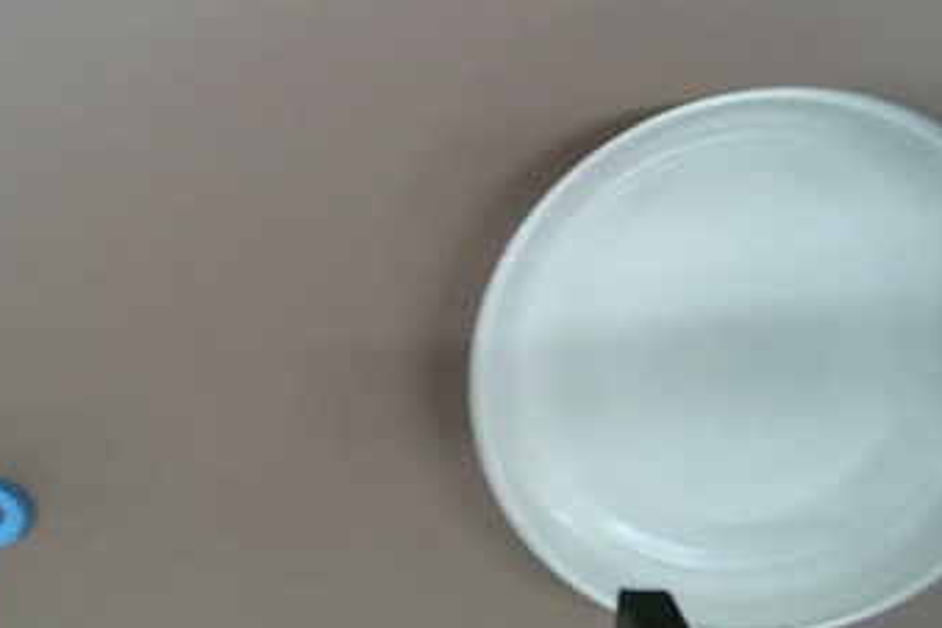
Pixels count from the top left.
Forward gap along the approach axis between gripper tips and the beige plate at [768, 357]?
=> 0.219 m.
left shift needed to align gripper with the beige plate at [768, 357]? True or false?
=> False.
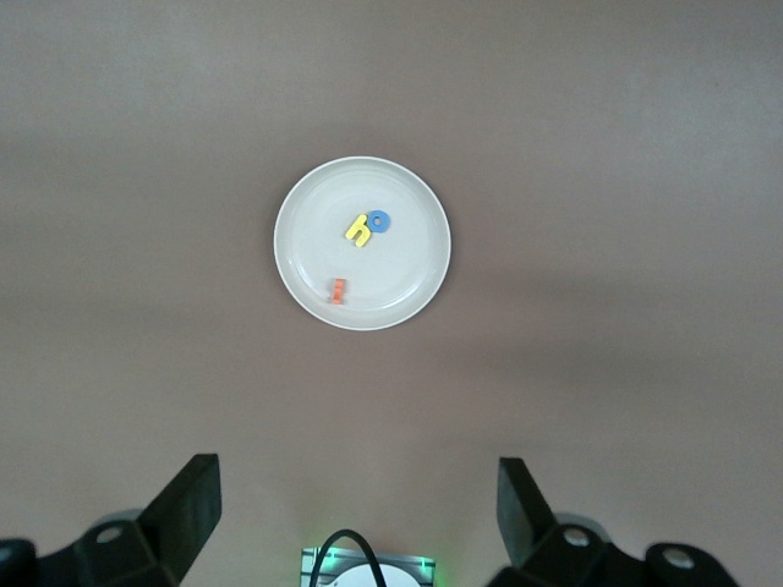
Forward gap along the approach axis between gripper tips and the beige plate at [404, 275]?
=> 0.405 m.
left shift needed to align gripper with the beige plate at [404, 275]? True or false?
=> False.
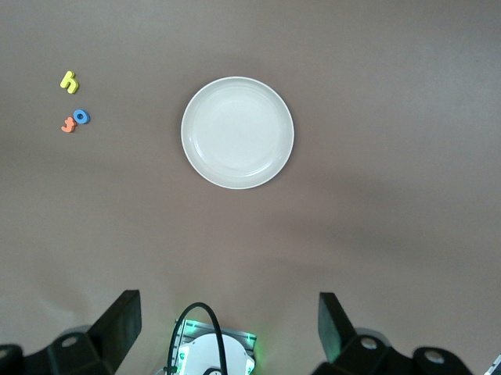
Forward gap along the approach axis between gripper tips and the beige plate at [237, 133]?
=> 0.404 m.
